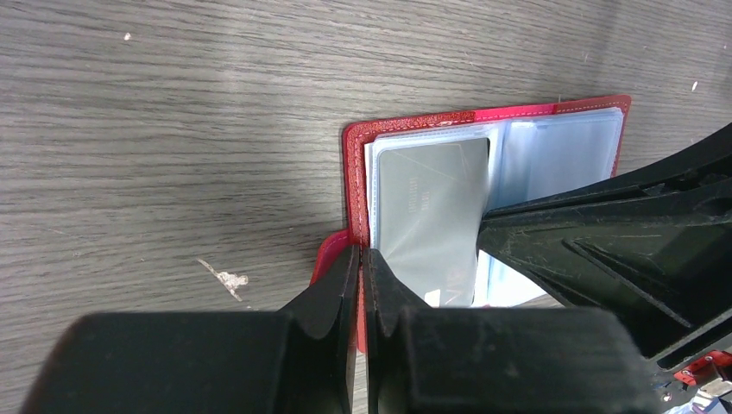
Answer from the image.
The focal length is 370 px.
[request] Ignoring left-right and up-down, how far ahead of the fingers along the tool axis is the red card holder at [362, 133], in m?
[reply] 0.026
